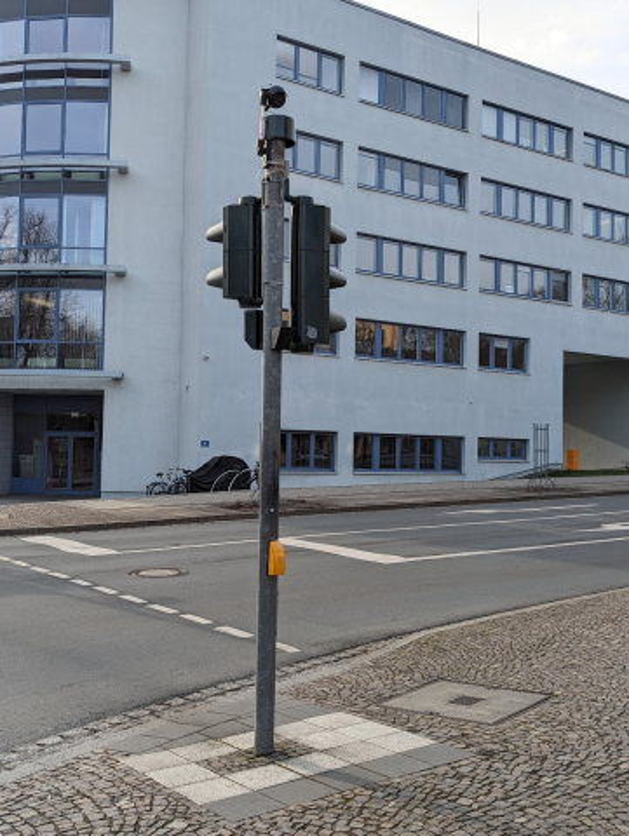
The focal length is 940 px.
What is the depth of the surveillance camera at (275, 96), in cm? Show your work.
Opposite edges: (260, 97), (286, 97)
True size ≈ 15.8 cm
Size in the image = 286 − 260 = 26 px
Distance = focal length × true size / size in the image = 940 × 15.8 / 26 = 571.2 cm
